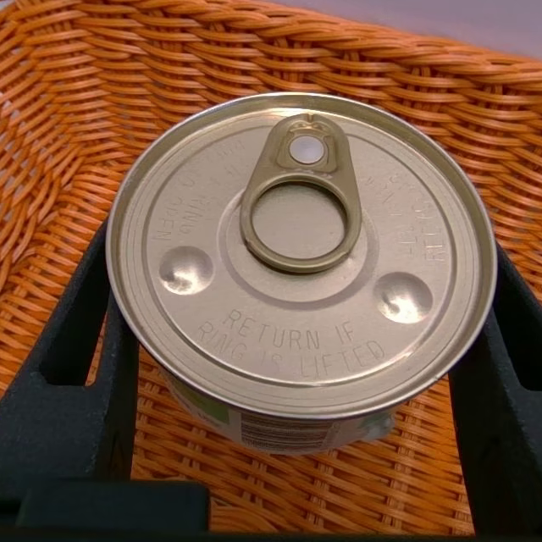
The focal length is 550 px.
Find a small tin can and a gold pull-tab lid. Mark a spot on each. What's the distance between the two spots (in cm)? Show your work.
Small tin can: pixel (301, 246), depth ≈ 9.4 cm
Gold pull-tab lid: pixel (305, 157), depth ≈ 10.2 cm
Offset across the image ≈ 1.6 cm
Depth offset = 10.2 - 9.4 = 0.8 cm
Straight-line distance = √(offset across the image² + depth offset²) = √(1.6² + 0.8²) = 1.8 cm
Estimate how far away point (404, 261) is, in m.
0.094
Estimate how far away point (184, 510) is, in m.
0.064
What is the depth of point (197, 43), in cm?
20.6
